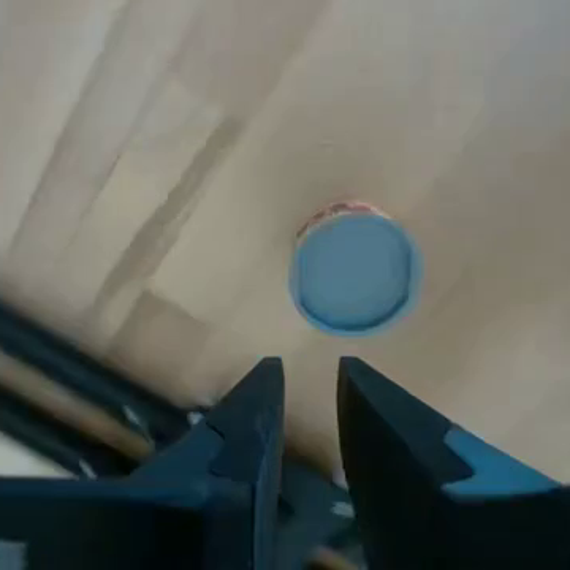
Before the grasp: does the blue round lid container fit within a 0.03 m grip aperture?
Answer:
No.
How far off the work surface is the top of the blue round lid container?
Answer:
0.033 m.
